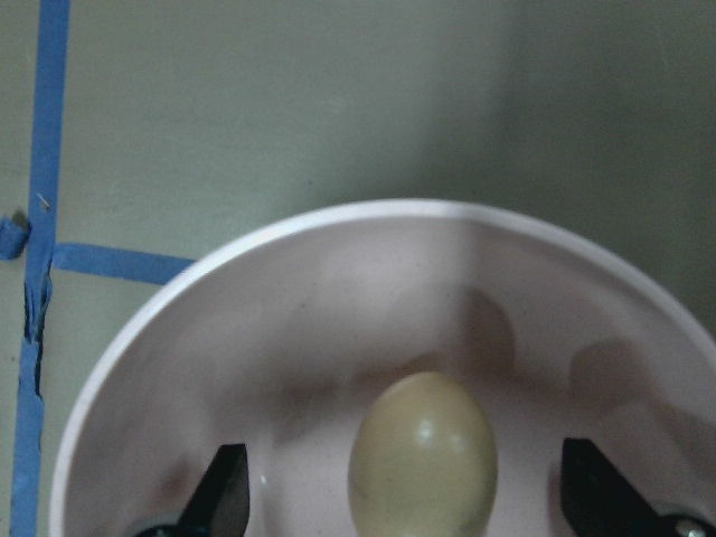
> checking depth order, point <308, 369> or the egg at pixel <422, 457> nearer the camera?
The egg at pixel <422, 457>.
> Next, the distance between point <47, 171> and the egg at pixel <422, 457>. Roughly is fine.
About 15 centimeters.
> Can you measure point <81, 179> to point <517, 392>? Roughly is fine.
About 16 centimeters.
